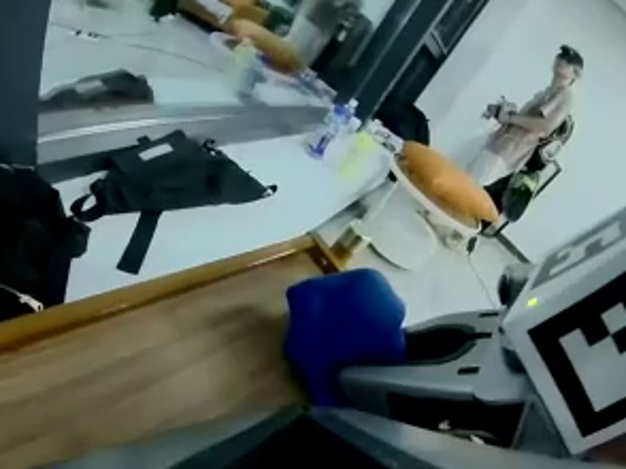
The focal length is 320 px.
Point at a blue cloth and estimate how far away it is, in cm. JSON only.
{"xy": [343, 316], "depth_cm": 19.7}
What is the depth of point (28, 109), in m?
0.356
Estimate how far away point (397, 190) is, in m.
1.561
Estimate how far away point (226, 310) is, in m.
0.214
